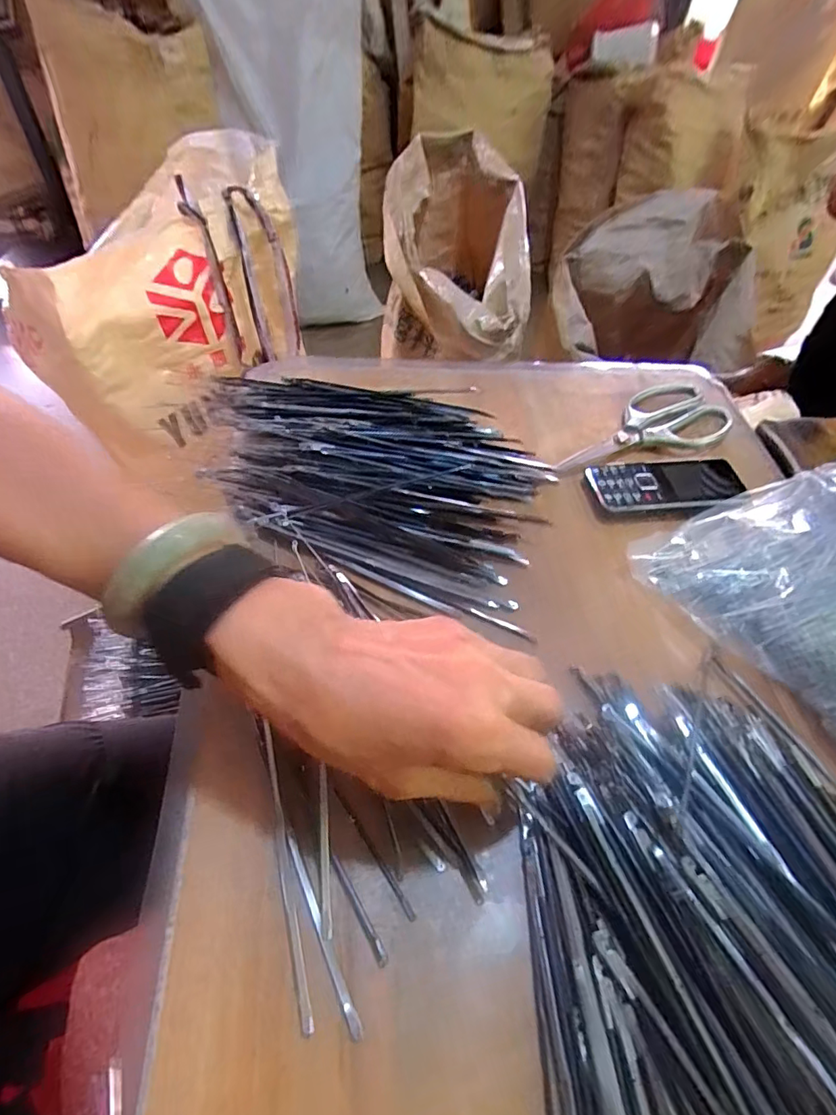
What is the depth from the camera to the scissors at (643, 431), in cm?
47.4
